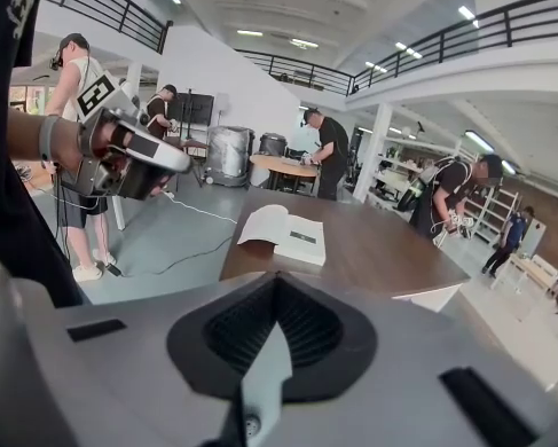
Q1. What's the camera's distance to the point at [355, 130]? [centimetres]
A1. Approx. 621.0 centimetres

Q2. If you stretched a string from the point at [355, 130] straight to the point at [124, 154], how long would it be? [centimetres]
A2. Approx. 792.3 centimetres

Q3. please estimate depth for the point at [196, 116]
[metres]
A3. Approx. 3.375 metres

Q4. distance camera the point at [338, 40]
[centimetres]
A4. Approx. 445.9 centimetres

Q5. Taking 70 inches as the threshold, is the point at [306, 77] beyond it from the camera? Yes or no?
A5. Yes

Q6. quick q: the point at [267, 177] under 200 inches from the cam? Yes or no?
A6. Yes

